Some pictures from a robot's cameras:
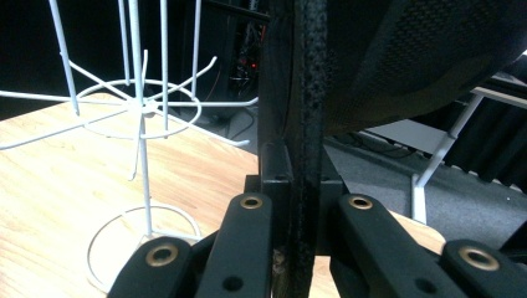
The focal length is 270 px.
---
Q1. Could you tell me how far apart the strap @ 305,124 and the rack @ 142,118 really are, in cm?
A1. About 19.4 cm

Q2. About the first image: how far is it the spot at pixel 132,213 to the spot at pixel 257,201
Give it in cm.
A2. About 36.6 cm

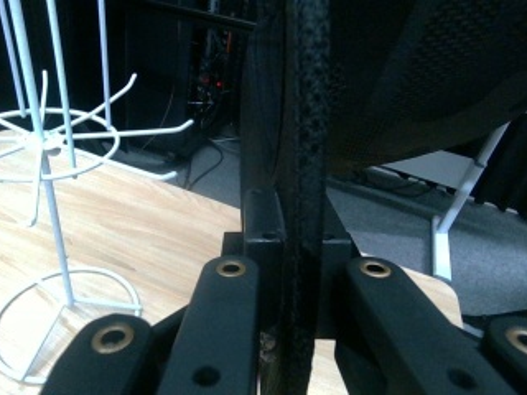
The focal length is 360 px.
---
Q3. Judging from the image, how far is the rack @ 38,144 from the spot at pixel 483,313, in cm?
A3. About 157.5 cm

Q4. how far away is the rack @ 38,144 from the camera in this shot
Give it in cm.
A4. About 23.0 cm

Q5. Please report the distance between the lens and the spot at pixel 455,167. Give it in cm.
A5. About 165.6 cm

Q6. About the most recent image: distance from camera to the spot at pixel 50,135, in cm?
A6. About 24.1 cm

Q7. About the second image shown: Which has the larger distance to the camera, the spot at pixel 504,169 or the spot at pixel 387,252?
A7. The spot at pixel 504,169

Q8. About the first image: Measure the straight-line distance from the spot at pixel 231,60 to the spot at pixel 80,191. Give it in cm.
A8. About 142.8 cm

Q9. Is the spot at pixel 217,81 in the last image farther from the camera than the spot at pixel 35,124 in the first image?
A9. Yep

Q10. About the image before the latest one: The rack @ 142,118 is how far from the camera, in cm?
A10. About 22.2 cm

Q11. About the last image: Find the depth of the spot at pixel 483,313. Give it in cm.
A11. About 137.6 cm

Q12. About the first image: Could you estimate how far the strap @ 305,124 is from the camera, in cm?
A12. About 6.3 cm

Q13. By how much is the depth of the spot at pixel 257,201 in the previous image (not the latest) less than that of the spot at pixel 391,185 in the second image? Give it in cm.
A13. 209.3 cm

